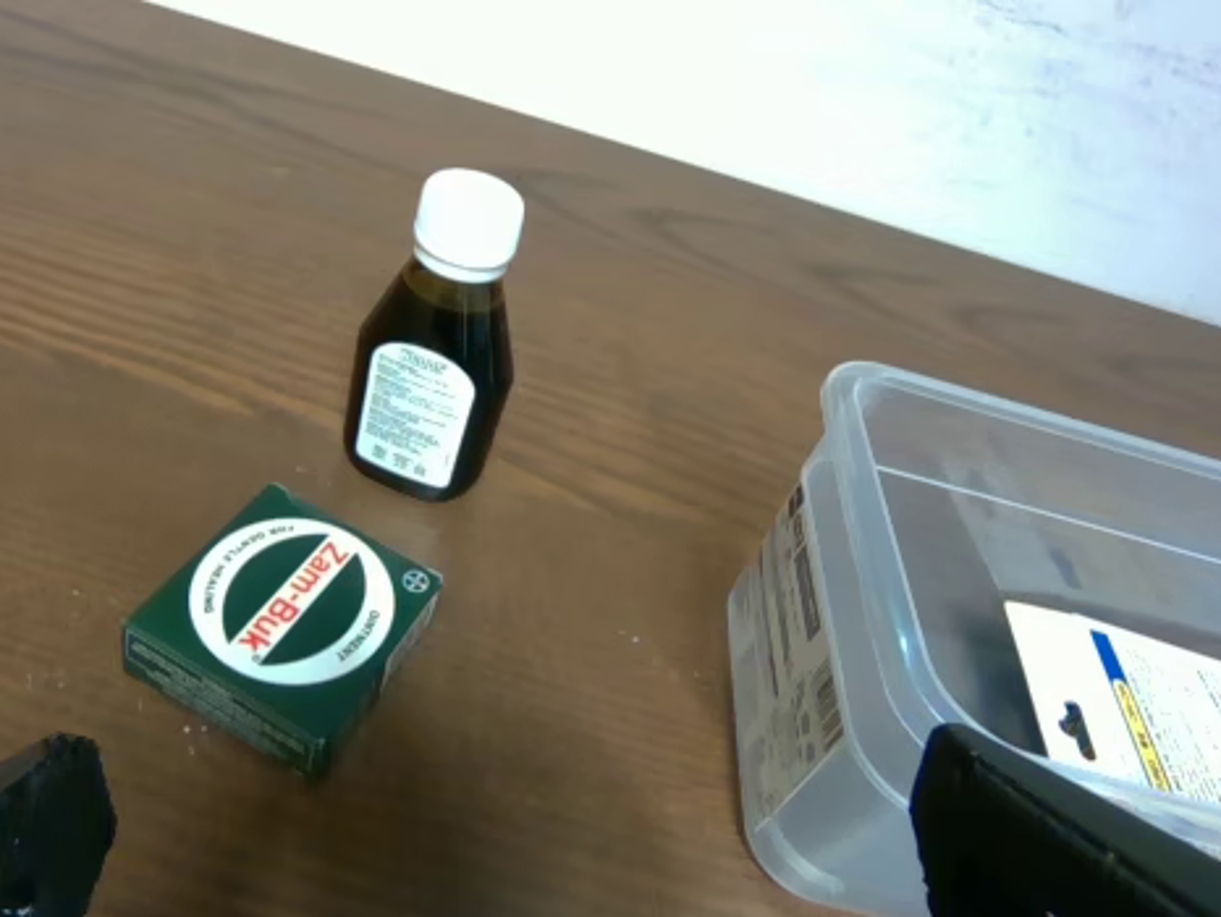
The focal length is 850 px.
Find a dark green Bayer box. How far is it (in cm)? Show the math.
Pixel: (271, 637)
Endpoints: (216, 724), (336, 521)
Size in the image = √((336 - 216)² + (724 - 521)²) = 236 px
True size ≈ 6.6 cm
Distance from the camera = focal length × true size / size in the image = 850 × 6.6 / 236 = 23.8 cm
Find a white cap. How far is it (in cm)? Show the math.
Pixel: (470, 218)
Endpoints: (454, 279), (481, 172)
Size in the image = √((481 - 454)² + (279 - 172)²) = 110 px
True size ≈ 3.3 cm
Distance from the camera = focal length × true size / size in the image = 850 × 3.3 / 110 = 25.5 cm
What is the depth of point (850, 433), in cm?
22.6
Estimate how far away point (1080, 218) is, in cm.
56.6
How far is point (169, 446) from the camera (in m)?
0.30
